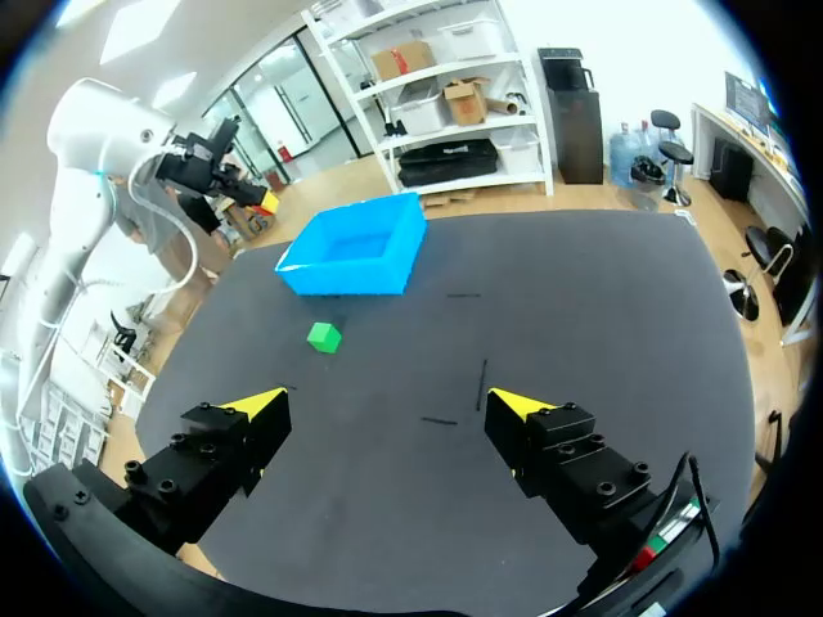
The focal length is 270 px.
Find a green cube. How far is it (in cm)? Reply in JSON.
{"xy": [324, 337], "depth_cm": 35.0}
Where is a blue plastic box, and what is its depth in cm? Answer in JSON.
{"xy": [358, 247], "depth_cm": 50.8}
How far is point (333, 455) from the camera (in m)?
0.263
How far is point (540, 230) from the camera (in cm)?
36.7
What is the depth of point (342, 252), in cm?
51.9
